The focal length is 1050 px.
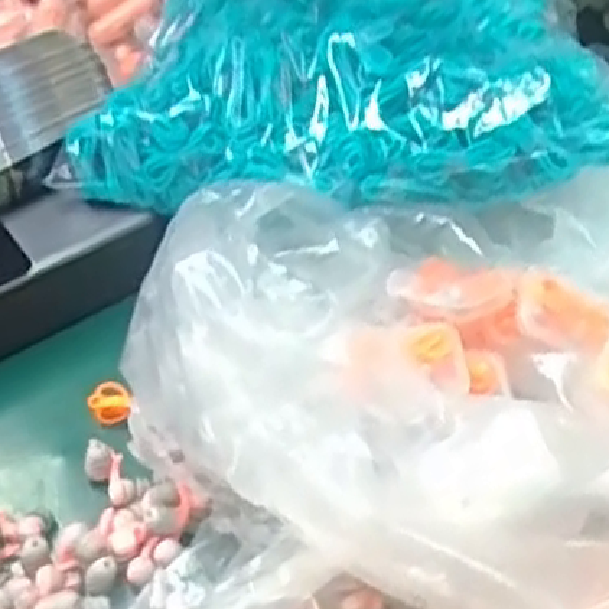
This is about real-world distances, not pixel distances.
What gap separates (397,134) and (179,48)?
0.127m

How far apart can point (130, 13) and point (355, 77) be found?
0.704 feet

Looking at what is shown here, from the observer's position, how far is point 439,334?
445 mm

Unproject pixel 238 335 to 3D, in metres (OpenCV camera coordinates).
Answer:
(-0.025, 0.012, 0.411)

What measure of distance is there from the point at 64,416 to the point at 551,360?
0.245m

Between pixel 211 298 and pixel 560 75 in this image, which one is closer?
pixel 211 298

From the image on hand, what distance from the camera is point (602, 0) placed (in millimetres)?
730

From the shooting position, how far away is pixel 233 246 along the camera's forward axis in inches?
17.69

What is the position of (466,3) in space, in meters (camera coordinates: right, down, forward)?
(0.094, -0.175, 0.606)

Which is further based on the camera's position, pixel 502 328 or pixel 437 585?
pixel 502 328

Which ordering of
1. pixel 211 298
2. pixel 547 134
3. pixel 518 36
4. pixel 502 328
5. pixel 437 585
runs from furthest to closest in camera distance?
1. pixel 518 36
2. pixel 547 134
3. pixel 502 328
4. pixel 211 298
5. pixel 437 585

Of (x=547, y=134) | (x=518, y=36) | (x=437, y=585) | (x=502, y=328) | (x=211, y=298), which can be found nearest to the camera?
(x=437, y=585)

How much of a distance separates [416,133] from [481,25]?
0.125 meters

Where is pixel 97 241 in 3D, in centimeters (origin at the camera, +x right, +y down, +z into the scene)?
(-10.7, -3.3, 54.7)

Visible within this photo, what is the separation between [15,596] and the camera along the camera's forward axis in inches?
17.92

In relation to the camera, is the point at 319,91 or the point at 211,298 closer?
the point at 211,298

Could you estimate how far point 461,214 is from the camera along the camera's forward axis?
1.748 ft

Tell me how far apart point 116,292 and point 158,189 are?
0.062 m

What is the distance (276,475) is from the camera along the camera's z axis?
0.375 meters

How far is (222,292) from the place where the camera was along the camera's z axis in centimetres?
42.1

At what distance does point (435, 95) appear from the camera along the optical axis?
0.529 meters

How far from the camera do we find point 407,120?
523 millimetres

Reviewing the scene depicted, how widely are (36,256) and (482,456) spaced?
27.7cm
